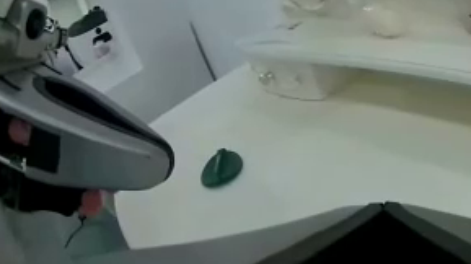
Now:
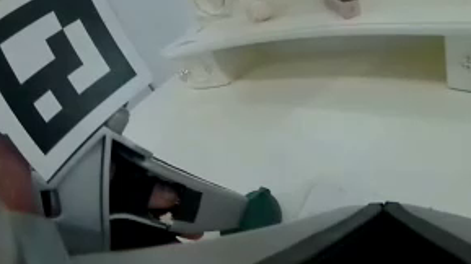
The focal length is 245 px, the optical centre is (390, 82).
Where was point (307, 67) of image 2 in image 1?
[426, 102]
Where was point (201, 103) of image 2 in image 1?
[285, 119]
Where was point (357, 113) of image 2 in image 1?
out of view
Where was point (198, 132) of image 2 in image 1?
[287, 167]
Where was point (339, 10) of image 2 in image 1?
out of view
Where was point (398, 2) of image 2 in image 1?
out of view
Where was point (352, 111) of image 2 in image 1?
out of view
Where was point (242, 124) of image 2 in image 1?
[354, 172]
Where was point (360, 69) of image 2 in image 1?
out of view
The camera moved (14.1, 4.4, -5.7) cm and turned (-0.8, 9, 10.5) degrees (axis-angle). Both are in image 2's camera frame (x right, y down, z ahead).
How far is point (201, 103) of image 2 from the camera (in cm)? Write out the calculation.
Same point in image 1: (285, 119)
Lens distortion: too large to triangulate
Depth ≈ 36.9 cm
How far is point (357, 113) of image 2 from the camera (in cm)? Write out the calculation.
Same point in image 1: out of view, so can't triangulate
Depth ≈ 28.0 cm
